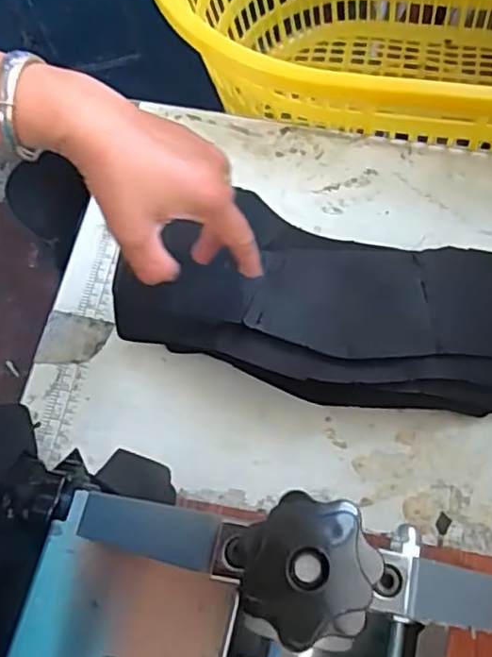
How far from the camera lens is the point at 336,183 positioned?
59.9 centimetres

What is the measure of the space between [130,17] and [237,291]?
2.735 ft

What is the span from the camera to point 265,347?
0.488m

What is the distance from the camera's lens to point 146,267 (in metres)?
0.391

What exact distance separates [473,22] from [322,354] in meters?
0.704

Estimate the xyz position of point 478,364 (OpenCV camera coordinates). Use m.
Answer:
(0.188, 0.028, 0.485)

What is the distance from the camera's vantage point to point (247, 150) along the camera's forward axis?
62.2cm

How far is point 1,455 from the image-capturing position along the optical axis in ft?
1.779

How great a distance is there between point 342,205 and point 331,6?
49.1cm

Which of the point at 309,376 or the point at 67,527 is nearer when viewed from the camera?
the point at 67,527

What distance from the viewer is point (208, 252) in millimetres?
478

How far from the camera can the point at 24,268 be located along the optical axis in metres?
1.408

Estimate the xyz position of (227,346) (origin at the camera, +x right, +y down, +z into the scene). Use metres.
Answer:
(-0.012, 0.013, 0.496)

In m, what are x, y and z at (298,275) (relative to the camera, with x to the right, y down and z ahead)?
(0.045, -0.044, 0.502)

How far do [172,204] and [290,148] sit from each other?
27.5 centimetres

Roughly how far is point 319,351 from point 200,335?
0.097 meters

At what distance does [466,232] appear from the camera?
22.26 inches

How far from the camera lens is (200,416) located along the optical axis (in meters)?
0.545

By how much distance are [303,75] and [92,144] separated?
0.822 feet
